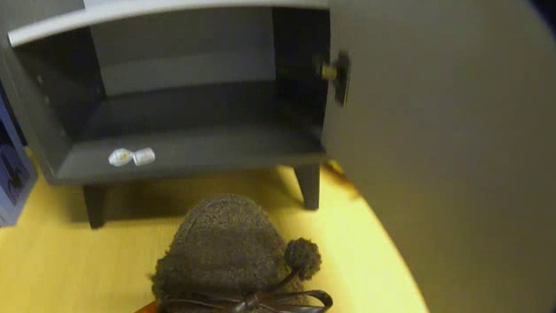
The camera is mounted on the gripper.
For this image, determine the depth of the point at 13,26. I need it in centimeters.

Roughly 18.2 cm from the viewpoint.

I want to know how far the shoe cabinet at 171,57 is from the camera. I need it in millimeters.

Roughly 510 mm.

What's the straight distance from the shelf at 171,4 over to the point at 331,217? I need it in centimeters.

Approximately 35.5 cm.

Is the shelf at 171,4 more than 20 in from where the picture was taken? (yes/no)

no

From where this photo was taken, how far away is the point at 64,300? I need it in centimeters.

The point at 64,300 sits about 22.5 cm away.

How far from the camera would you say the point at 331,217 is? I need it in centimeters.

It's 39.7 cm away.

